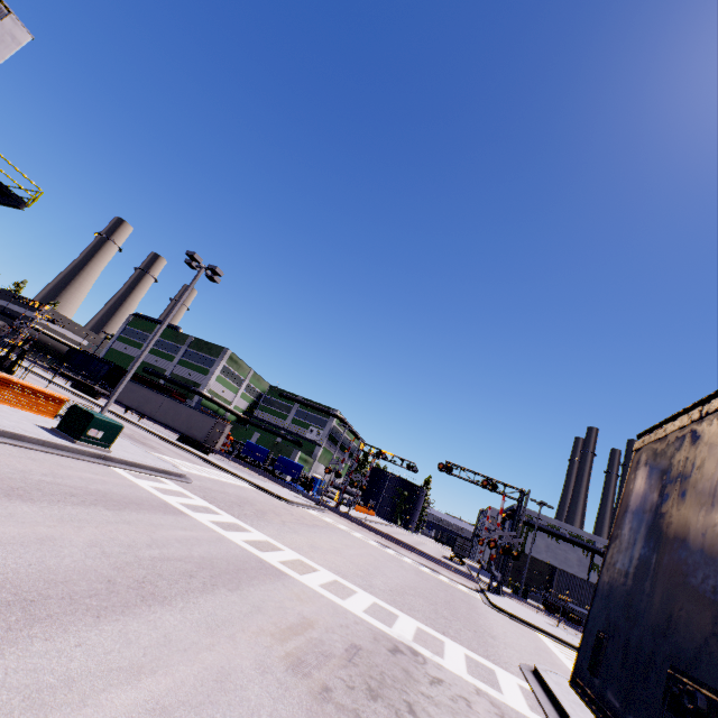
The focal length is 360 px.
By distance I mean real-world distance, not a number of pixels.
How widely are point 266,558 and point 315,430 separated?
5776 centimetres

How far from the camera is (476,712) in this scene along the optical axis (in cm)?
671

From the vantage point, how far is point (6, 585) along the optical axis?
4.30m

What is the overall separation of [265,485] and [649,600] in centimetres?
3150

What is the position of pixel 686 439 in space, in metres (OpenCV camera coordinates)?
(3.07, 0.75, 3.38)

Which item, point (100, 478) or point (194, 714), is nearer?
point (194, 714)

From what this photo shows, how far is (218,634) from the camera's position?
5.34m

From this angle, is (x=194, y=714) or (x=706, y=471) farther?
(x=194, y=714)

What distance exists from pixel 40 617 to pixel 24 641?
48 cm

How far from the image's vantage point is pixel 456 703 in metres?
6.69

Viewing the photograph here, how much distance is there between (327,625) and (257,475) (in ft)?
114

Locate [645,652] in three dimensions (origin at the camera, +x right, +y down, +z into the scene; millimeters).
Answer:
(2163, 2214, 2709)

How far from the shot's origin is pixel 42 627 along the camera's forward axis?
389cm

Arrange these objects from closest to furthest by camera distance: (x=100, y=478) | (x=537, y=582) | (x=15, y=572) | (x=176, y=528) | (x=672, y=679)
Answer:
(x=672, y=679) → (x=15, y=572) → (x=176, y=528) → (x=100, y=478) → (x=537, y=582)

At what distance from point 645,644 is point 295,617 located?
6421mm

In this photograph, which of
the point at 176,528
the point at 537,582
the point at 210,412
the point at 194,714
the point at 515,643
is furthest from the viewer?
the point at 210,412

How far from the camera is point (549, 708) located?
855cm

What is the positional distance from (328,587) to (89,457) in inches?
364

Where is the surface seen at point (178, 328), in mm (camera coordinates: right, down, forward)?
(-32978, -5650, 65750)

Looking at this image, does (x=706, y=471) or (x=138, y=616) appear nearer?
(x=706, y=471)

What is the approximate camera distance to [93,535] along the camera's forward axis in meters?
6.70

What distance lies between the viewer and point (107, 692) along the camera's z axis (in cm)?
346

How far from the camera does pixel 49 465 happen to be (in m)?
9.74
